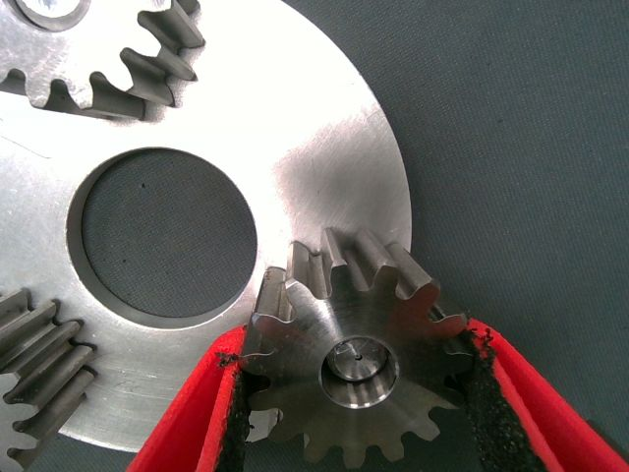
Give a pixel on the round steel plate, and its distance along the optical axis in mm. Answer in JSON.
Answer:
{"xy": [324, 166], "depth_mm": 101}

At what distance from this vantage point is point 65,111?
75 millimetres

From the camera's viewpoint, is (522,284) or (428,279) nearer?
(428,279)

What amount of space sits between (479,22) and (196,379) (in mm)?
114

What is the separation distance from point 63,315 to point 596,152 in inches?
6.43

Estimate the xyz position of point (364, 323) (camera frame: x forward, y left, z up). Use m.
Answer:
(0.074, -0.008, -0.018)

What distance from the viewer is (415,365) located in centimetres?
7.7

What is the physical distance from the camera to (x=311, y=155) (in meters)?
0.100

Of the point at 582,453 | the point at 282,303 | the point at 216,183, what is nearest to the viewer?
the point at 582,453

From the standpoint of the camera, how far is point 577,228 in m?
0.120

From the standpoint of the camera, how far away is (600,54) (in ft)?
0.356

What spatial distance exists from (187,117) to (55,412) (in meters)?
0.079

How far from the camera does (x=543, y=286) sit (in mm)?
123

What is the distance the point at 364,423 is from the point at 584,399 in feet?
0.342

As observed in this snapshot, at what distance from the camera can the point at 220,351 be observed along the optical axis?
0.081m

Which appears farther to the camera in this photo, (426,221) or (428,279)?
(426,221)

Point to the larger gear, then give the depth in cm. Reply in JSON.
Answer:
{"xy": [356, 373], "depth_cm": 8.2}

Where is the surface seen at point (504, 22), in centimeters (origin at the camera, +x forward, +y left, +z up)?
(10.4, -5.1, 5.8)

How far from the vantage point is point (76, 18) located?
0.067 meters
